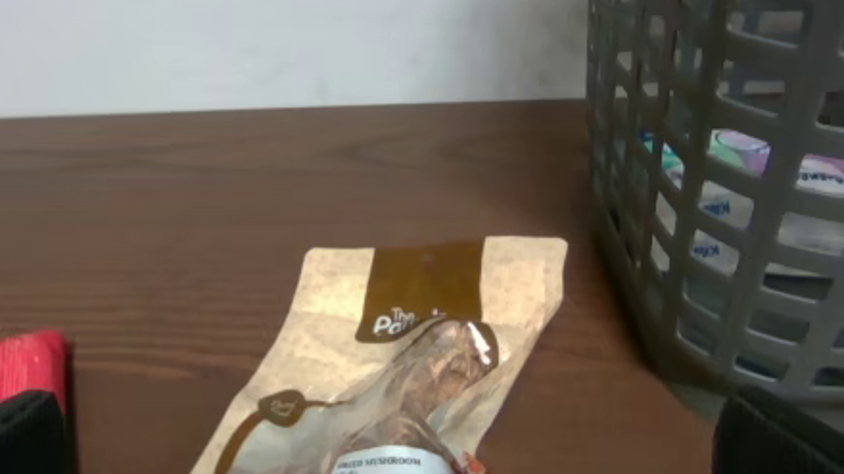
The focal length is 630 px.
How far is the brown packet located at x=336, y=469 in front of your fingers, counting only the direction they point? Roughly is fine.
Around 9 centimeters.
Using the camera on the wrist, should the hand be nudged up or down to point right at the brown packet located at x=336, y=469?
Down.
